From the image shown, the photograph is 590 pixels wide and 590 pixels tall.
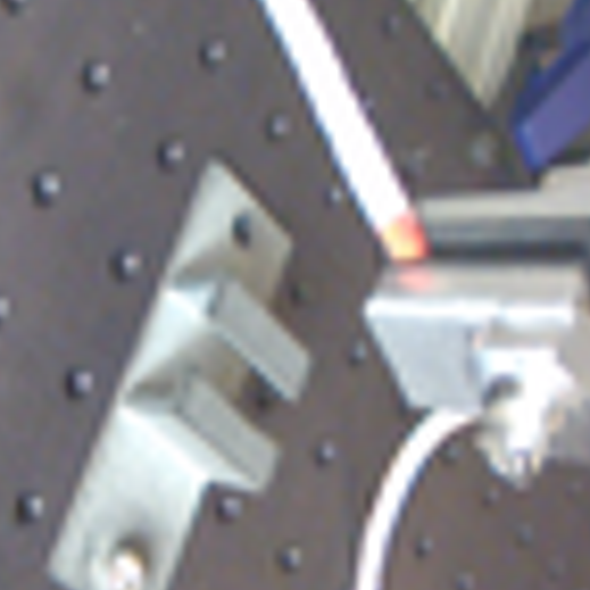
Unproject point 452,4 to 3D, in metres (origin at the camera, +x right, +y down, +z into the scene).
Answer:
(0.058, -0.079, 0.312)

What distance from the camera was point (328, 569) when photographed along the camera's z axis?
25.0 centimetres

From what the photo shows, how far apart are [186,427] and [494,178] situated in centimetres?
15.2

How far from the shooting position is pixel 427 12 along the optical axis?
0.322 metres

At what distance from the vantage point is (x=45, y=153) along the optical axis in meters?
0.198

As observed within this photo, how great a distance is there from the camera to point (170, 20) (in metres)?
0.220

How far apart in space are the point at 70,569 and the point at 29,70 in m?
0.088

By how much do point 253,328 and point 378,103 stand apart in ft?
0.295

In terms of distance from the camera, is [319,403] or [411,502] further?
[411,502]

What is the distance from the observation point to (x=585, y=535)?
0.338m

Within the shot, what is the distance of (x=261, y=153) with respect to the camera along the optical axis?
9.36 inches

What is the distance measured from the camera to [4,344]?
190mm

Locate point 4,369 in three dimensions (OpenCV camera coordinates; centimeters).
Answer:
(-6.5, 1.3, 19.0)

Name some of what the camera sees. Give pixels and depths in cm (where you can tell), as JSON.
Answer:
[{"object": "grey clip", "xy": [195, 427], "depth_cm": 18.9}, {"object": "cable", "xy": [286, 4]}]

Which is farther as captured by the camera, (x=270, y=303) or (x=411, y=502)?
(x=411, y=502)

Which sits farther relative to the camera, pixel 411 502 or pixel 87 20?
pixel 411 502

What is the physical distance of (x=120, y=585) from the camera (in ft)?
0.657
